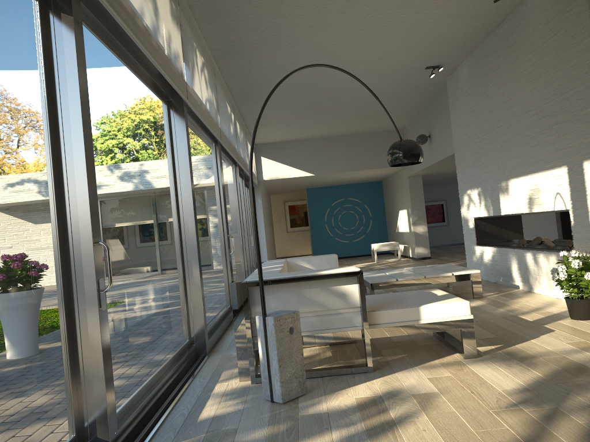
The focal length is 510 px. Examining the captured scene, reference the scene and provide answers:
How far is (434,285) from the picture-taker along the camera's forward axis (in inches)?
278

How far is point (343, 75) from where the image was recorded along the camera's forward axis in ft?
23.6

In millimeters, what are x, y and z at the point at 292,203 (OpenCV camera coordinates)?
(-97, -411, 19104)

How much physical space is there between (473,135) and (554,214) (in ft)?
10.7

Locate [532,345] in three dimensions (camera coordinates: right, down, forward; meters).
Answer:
(1.62, 0.89, 3.48)

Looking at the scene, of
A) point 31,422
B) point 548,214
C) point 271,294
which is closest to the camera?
point 31,422

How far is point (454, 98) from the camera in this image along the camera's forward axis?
7.61 metres

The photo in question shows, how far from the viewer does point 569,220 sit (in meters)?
9.11

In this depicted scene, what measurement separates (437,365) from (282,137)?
8661 millimetres

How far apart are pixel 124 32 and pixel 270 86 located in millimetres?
4446

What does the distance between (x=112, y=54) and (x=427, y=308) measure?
2.47 m

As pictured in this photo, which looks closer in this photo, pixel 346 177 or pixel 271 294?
pixel 271 294

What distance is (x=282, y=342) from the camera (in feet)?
9.23

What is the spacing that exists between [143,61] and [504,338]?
320 cm

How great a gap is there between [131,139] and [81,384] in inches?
58.7

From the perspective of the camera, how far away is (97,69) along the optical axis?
2.65m

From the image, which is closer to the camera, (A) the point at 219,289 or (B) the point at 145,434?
(B) the point at 145,434

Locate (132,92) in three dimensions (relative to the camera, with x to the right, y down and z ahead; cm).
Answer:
(-103, -77, 323)

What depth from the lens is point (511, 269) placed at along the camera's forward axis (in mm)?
6170

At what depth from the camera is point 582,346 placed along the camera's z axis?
3330mm

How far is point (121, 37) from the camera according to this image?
2.97 m

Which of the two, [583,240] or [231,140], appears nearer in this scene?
[583,240]

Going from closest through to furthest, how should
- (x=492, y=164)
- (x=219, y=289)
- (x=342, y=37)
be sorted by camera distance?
(x=219, y=289) < (x=342, y=37) < (x=492, y=164)
